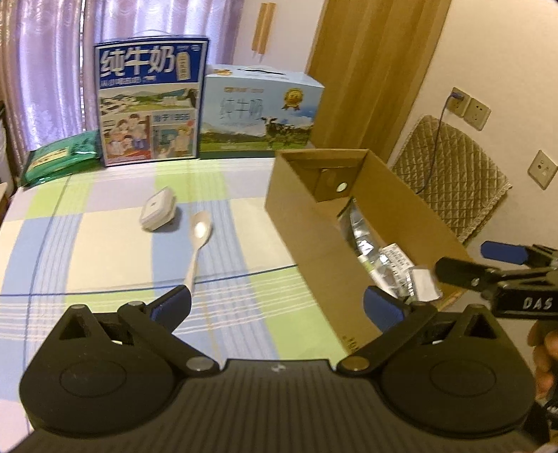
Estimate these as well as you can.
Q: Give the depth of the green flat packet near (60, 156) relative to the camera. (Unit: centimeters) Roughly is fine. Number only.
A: 41
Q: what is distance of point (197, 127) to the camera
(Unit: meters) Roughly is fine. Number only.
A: 0.53
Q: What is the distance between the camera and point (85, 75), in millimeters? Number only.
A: 914
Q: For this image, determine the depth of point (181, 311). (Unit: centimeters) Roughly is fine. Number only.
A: 12
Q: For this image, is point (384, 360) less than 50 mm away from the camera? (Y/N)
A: N
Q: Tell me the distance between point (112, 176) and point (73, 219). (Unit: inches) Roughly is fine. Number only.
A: 5
